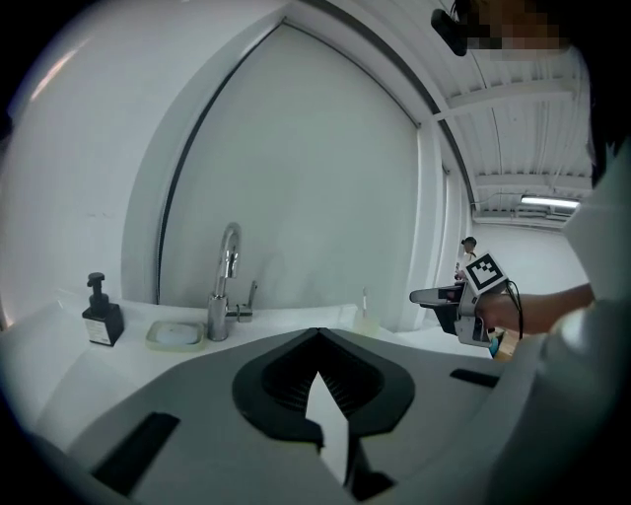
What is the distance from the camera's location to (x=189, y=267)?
40.2 cm

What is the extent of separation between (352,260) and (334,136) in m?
0.653

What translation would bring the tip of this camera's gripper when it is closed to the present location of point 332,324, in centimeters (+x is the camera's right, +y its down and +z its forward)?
(5.0, 20.0, 37.5)

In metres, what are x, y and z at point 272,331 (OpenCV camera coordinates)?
(-0.117, 0.216, 0.366)

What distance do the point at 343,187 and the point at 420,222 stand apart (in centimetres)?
86.3

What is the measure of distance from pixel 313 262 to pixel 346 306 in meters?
0.231

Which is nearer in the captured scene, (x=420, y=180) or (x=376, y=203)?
(x=376, y=203)

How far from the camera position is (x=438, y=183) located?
3.346 feet

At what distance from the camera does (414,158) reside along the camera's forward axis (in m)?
1.091

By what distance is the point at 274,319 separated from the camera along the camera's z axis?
39.9cm

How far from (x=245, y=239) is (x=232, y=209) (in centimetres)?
11.2

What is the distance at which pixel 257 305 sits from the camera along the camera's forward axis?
1.738 ft

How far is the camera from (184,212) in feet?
1.245

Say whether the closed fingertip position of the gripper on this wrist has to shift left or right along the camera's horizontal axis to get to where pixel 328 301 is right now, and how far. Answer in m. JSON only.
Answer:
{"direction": "right", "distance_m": 0.055}

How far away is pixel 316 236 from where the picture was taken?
0.644 meters

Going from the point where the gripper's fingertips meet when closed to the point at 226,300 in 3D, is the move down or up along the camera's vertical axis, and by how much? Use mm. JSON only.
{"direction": "down", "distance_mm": 50}

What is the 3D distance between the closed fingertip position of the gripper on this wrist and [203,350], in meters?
0.296

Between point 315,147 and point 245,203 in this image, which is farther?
point 315,147

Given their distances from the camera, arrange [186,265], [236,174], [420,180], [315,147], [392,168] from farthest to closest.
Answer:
[420,180] > [392,168] > [315,147] > [236,174] > [186,265]

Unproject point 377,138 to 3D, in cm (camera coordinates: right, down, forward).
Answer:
(40.3, -75.2, 80.3)

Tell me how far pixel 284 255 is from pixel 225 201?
292mm

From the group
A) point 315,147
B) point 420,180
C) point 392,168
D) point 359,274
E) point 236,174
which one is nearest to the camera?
point 236,174

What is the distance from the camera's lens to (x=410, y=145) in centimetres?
104.6

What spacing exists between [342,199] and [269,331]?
0.633 metres

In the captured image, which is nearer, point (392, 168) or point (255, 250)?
point (255, 250)

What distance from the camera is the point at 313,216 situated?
62.6 centimetres

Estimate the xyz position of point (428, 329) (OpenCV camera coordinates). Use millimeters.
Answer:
(981, 681, 1032)
